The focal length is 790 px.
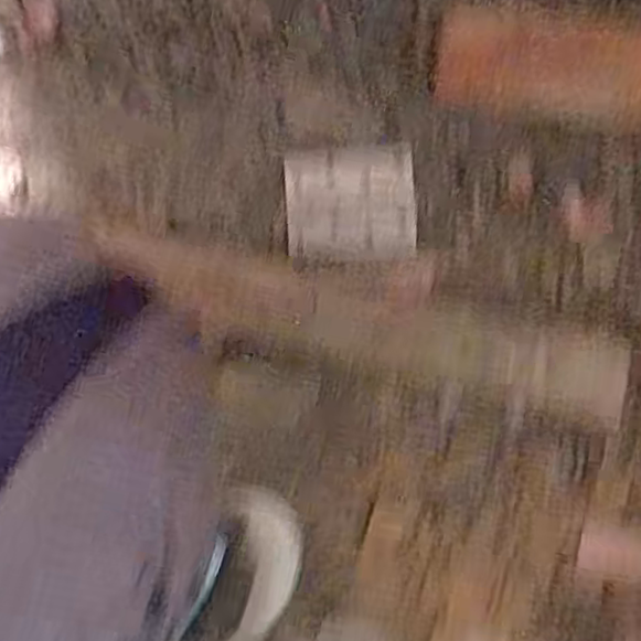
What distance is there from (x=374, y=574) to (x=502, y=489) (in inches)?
4.52

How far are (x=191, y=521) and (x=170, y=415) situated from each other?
0.267 feet

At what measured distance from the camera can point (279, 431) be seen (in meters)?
0.600

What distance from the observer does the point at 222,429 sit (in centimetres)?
59.7

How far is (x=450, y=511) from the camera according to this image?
59.6 centimetres

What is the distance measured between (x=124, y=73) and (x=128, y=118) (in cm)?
3.5

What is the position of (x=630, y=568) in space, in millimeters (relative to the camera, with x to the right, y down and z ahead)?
(227, 181, 582)

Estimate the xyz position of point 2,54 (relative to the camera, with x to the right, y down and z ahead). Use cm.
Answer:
(-24.4, -20.5, 59.8)

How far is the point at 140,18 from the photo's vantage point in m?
0.596

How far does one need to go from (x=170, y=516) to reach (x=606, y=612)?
0.328 m

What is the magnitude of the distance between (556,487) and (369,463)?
0.458 feet

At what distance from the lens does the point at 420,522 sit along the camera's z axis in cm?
59.7

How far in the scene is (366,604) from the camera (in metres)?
0.590

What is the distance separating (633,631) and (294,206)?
0.400m

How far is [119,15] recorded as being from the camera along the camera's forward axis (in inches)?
23.46

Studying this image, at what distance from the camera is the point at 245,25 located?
59.1 centimetres

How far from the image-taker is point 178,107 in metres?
0.613

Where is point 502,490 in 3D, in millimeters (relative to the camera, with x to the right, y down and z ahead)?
(136, 127, 593)
